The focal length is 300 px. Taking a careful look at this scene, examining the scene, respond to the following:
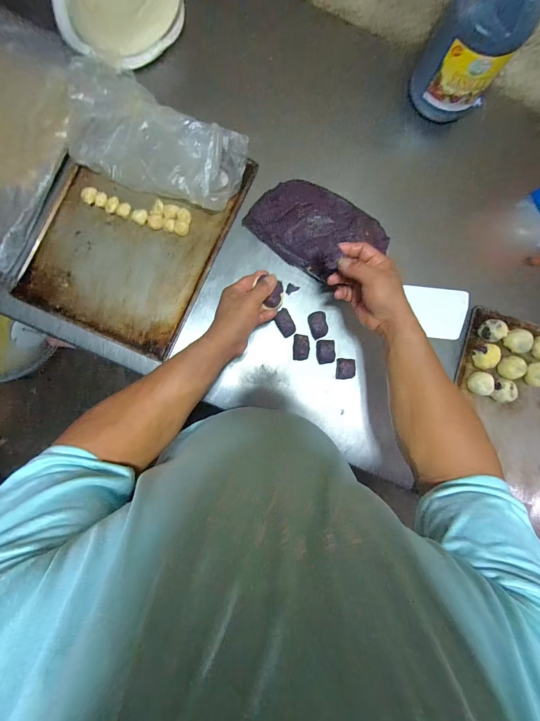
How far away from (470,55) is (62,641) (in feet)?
2.83

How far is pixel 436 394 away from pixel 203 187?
50.5 cm

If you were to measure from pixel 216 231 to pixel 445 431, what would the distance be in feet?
1.75

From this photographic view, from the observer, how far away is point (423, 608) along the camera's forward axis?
0.600 ft

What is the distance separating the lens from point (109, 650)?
135 millimetres

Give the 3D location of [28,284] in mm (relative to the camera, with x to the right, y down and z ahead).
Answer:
(-473, -149, 596)

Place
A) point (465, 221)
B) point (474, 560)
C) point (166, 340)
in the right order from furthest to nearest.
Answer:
point (465, 221) > point (166, 340) > point (474, 560)

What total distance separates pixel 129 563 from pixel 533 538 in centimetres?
35.7

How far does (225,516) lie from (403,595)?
4.91 inches

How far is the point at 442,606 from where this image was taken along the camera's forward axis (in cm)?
18.6

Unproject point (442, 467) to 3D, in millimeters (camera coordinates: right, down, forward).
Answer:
(214, 133, 378)

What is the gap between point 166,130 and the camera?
1.790 ft

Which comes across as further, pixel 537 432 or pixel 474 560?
pixel 537 432

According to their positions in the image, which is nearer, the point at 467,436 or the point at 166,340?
the point at 467,436

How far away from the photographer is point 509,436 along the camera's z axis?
637mm

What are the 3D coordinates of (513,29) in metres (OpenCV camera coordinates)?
(0.384, -0.522, 0.481)

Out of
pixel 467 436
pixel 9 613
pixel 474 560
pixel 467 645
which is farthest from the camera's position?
pixel 467 436

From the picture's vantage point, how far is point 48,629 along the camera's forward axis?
143 millimetres

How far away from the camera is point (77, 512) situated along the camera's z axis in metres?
0.24

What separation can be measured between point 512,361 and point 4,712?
31.27 inches

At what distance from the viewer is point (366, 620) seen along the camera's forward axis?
6.76 inches

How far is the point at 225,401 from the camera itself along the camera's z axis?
60.2 cm

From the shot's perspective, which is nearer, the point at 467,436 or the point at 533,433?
the point at 467,436
